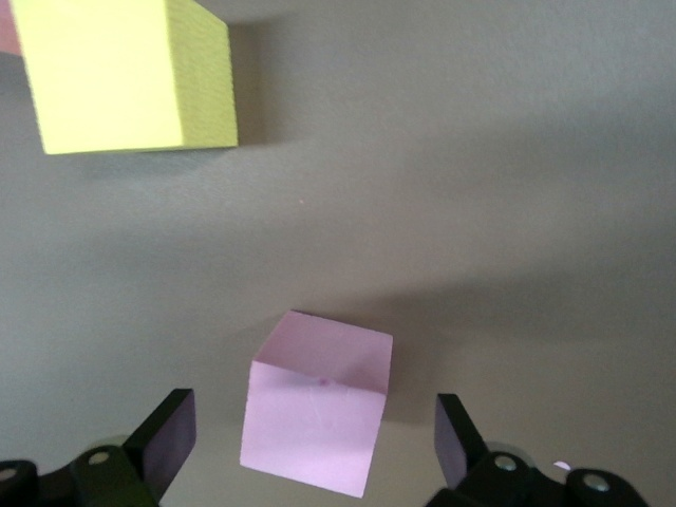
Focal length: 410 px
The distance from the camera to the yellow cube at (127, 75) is 156 millimeters.
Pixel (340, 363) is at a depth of 193 millimeters.
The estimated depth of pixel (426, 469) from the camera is 255 millimeters.
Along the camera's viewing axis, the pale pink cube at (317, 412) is 183 millimeters out.
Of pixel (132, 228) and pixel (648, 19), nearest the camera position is pixel (648, 19).
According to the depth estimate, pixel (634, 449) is 231 millimeters from the camera.
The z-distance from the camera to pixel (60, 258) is 252 millimeters.
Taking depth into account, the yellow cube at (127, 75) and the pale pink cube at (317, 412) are 159 millimeters apart.
